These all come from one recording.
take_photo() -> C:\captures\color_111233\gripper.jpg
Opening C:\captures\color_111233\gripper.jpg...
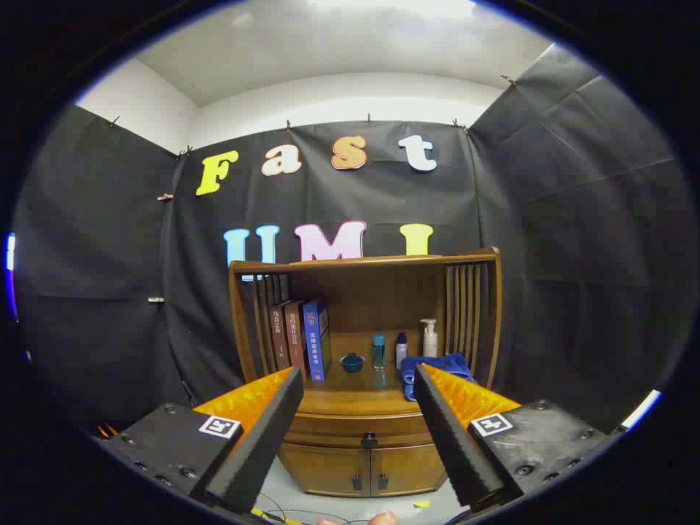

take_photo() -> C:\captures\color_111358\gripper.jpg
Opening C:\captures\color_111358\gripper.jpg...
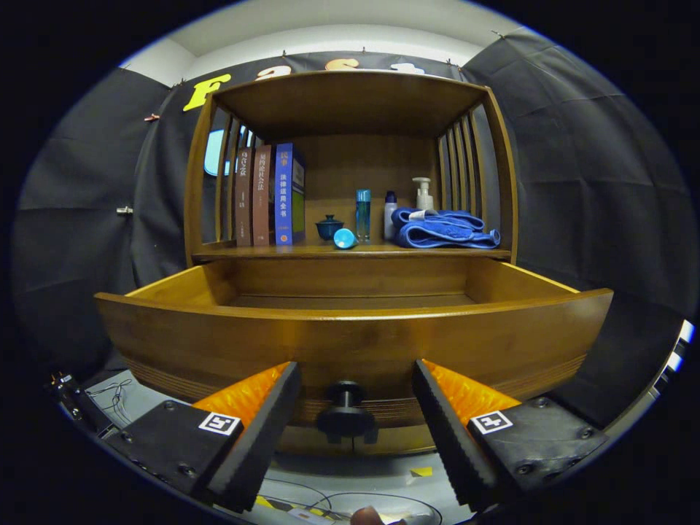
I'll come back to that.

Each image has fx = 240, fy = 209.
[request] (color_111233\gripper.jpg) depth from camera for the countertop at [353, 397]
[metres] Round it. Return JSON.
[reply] {"estimate_m": 0.54}
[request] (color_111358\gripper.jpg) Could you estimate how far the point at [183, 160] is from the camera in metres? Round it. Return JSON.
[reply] {"estimate_m": 0.91}
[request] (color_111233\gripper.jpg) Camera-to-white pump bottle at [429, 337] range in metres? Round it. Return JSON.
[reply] {"estimate_m": 0.69}
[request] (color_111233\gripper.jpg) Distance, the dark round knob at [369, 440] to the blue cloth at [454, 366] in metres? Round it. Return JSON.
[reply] {"estimate_m": 0.33}
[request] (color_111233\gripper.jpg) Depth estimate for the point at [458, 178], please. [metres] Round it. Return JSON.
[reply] {"estimate_m": 1.11}
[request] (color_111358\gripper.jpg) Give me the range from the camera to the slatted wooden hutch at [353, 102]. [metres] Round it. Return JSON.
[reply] {"estimate_m": 0.42}
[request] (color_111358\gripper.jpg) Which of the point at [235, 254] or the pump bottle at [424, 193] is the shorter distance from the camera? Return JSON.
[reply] {"estimate": "point at [235, 254]"}
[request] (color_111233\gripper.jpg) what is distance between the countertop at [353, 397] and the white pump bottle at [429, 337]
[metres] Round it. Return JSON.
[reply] {"estimate_m": 0.32}
